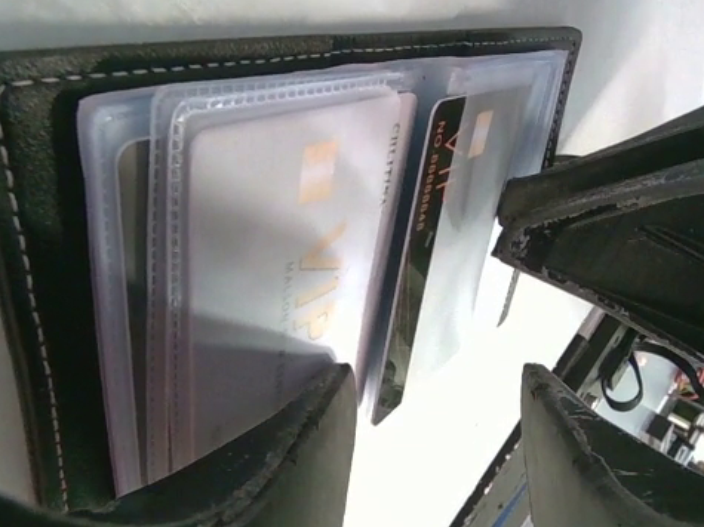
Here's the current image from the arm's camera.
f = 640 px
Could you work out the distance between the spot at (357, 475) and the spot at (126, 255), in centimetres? The distance is about 13.6 cm.
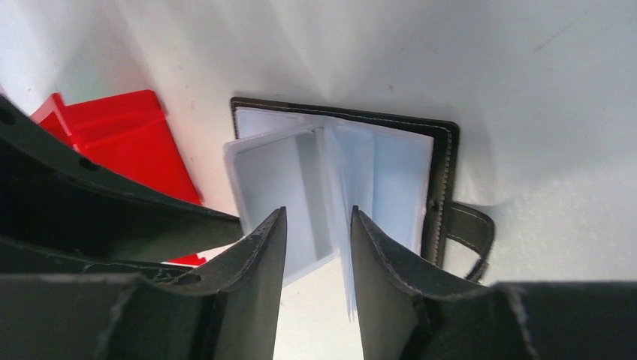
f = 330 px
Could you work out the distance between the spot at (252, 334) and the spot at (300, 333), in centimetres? The distance is about 26.1 cm.
